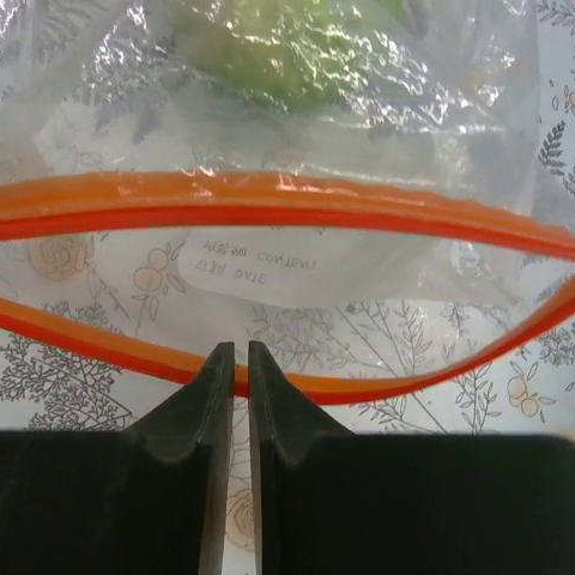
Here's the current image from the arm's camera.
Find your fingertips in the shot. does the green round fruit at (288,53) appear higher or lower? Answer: Higher.
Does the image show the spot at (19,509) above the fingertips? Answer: No.
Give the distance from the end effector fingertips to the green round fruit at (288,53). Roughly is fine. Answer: 14 cm.
